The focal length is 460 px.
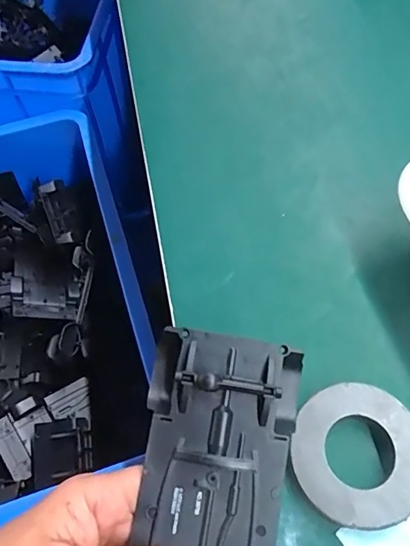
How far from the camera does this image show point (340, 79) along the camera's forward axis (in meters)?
0.42

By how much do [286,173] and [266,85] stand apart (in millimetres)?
107

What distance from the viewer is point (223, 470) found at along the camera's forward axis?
22.3 centimetres

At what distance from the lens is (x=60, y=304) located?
1.891 ft

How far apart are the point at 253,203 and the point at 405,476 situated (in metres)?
0.21

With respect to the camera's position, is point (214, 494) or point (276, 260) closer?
point (214, 494)

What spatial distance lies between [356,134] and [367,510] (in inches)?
11.44

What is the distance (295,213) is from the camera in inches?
14.08

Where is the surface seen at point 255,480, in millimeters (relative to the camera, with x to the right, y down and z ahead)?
(24, 100, 223)

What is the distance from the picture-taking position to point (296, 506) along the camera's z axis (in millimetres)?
266

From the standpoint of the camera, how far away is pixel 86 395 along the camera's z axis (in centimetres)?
59.3

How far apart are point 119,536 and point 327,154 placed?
1.025ft

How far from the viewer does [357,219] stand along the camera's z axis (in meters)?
0.35

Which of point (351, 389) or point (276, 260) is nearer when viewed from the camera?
point (351, 389)

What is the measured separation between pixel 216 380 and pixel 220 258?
0.451ft

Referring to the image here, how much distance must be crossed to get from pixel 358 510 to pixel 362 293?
13.9cm

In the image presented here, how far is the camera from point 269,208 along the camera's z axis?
1.186 feet

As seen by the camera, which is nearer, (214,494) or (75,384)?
(214,494)

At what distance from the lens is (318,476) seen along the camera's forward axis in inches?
10.16

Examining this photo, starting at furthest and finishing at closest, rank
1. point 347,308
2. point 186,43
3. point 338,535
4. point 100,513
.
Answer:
point 186,43 → point 347,308 → point 338,535 → point 100,513

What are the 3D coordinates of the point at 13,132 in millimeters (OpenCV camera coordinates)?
(-263, -193, 638)

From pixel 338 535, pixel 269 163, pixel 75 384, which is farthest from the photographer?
pixel 75 384

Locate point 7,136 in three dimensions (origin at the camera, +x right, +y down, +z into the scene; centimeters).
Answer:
(-27.3, -19.0, 64.3)
